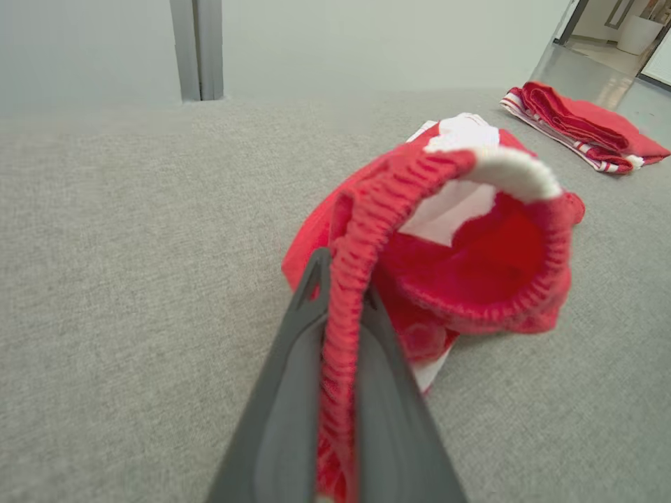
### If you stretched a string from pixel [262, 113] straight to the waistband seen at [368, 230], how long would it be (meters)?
0.284

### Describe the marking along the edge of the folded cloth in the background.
Red and white stripes

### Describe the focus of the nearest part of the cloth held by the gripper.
The nearest part of the held cloth looks soft and slightly blurry.

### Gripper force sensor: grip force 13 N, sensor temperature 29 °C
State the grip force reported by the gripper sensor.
The grip force is 13 N.

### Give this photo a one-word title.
Laundry

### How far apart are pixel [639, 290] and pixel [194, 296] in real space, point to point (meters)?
0.299

